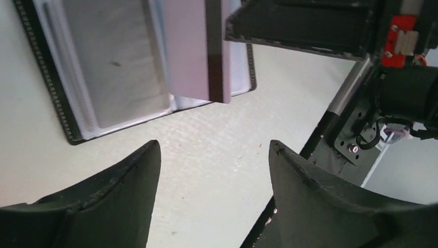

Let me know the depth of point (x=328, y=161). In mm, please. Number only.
333
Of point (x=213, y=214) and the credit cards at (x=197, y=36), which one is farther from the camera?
point (x=213, y=214)
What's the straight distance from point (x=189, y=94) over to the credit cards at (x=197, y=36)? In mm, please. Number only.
43
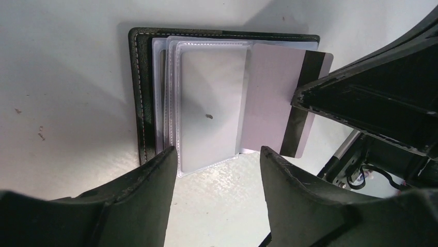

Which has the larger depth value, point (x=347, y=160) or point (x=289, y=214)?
point (x=347, y=160)
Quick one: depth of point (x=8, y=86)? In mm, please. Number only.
102
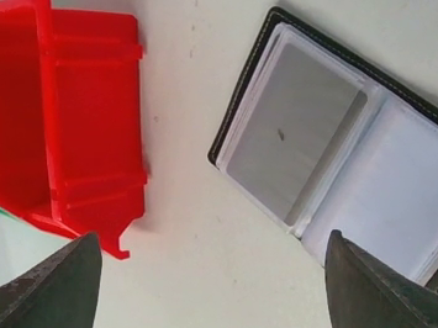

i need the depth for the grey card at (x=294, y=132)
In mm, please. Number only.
289
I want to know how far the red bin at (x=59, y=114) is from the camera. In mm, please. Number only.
331
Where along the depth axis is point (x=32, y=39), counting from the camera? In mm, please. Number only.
426
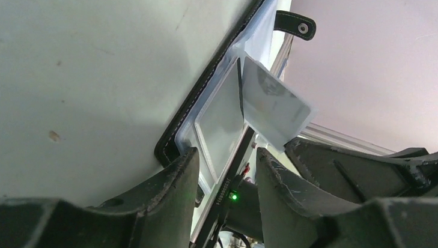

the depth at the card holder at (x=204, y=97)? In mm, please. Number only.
144
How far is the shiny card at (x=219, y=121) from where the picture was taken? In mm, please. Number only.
175
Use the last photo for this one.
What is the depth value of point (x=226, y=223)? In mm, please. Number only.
313
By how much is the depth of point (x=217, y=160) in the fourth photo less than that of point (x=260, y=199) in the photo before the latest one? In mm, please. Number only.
109
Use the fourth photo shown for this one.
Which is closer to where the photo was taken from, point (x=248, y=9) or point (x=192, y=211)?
point (x=192, y=211)
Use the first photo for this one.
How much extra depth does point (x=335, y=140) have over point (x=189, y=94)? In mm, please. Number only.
113
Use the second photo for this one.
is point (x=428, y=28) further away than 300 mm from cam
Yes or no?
No.
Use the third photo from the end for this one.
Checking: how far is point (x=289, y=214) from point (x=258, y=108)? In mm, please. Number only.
102
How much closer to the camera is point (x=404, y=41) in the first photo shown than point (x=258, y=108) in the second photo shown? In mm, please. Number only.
68
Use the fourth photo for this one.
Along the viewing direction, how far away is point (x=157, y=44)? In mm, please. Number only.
93
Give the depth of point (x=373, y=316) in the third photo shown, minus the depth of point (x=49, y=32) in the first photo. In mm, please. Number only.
-66
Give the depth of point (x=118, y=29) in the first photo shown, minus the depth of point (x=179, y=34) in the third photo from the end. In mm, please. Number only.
55
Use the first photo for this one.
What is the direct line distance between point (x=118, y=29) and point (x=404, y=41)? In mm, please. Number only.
169
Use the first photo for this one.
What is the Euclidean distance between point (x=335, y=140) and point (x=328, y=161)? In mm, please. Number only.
31
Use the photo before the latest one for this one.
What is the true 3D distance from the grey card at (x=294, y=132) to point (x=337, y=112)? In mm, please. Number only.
28
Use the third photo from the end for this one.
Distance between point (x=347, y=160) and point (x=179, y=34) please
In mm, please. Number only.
308
